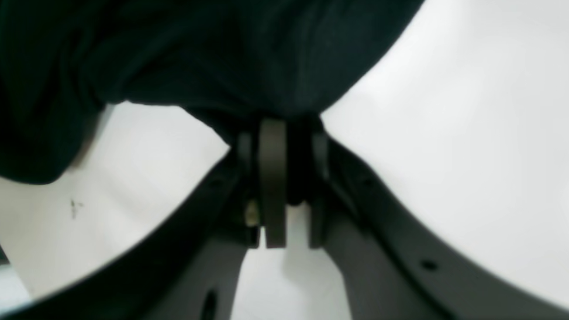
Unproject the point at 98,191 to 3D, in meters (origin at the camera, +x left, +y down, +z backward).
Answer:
(0.134, 0.023, -0.234)

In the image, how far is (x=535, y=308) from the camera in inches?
1.91

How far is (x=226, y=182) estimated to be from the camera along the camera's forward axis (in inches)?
3.31

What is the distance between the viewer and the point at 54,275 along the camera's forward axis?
256 mm

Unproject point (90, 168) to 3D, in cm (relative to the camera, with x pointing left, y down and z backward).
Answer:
(14.1, 0.6, -23.7)

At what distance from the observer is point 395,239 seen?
6.4 cm

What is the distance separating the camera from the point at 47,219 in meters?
0.262

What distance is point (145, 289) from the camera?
54 mm

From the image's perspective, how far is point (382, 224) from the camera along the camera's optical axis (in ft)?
0.224

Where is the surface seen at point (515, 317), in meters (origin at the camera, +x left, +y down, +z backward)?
(-0.035, 0.024, -0.047)

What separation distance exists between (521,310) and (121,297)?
62mm

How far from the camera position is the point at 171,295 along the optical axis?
54mm

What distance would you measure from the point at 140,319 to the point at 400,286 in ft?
0.141

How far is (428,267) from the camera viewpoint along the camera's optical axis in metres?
0.058
